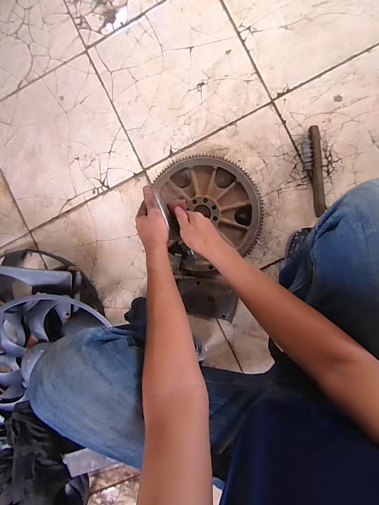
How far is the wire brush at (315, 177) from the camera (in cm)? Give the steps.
Edges: (309, 126), (318, 217)
Physical span across the view ≈ 24.9 cm
Span in the image = √((318 - 309)² + (217 - 126)²) = 91 px
Focal length ≈ 250 px
Depth = focal length · physical span / span in the image = 250 · 24.9 / 91 = 68.4 cm
